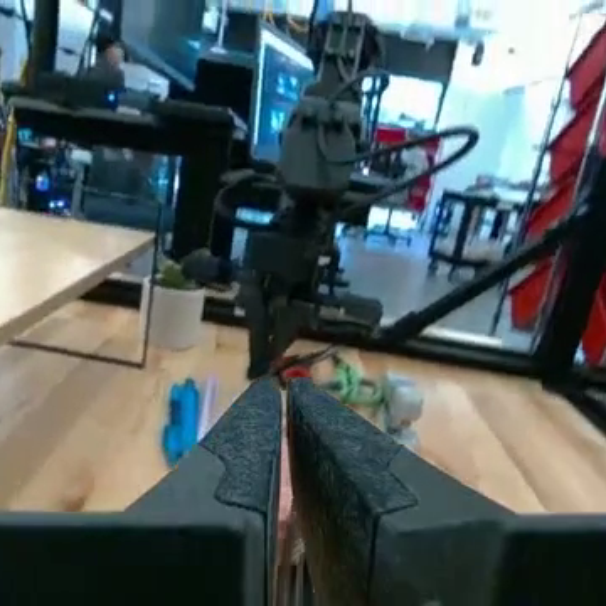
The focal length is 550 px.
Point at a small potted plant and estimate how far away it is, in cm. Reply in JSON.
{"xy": [177, 295], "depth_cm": 64.0}
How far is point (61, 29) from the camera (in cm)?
105.8
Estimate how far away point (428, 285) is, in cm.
413.7
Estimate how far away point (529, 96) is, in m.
3.807
